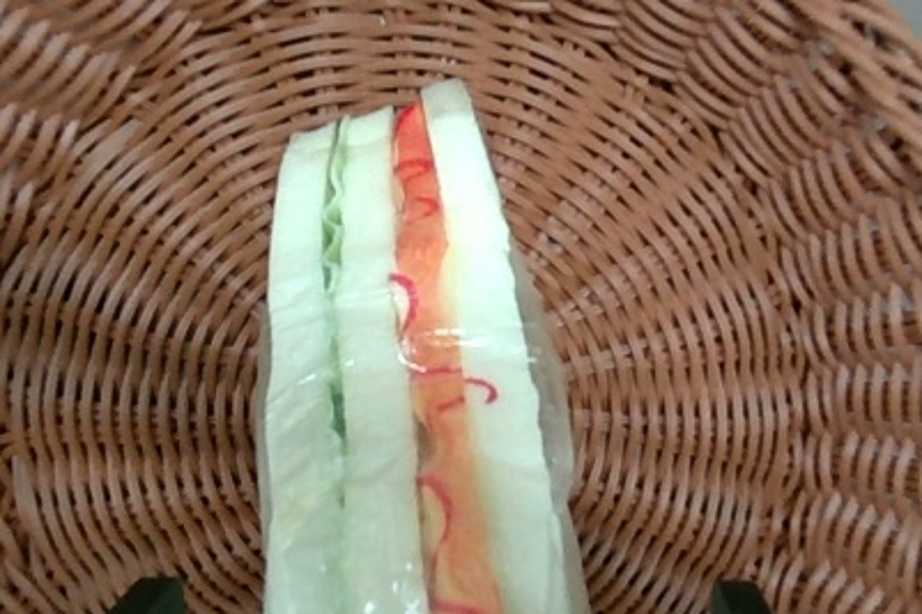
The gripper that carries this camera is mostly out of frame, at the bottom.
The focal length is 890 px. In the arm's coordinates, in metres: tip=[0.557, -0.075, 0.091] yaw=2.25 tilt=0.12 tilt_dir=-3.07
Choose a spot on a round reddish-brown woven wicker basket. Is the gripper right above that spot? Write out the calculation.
Round reddish-brown woven wicker basket: pixel (37, 125)
Where the gripper would land: (455, 596)
Error right in the image ~ -0.101 m
Error up in the image ~ 0.096 m
Image right, in the arm's axes = (cos(yaw), sin(yaw)) = (cos(2.25), sin(2.25)) = (-0.628, 0.778)
Image up, in the arm's axes = (-sin(yaw), cos(yaw)) = (-0.778, -0.628)
Move = error right * image right + error up * image up = -0.101 * (-0.628, 0.778) + 0.096 * (-0.778, -0.628) = (-0.011, -0.139) m
Target = tip + move = (0.557, -0.075) + (-0.011, -0.139) = (0.546, -0.214) m
Distance to move = sqrt((-0.011)**2 + (-0.139)**2) = 0.139 m
Lined up (within 0.02 m)? 0.139 >= 0.02, so no
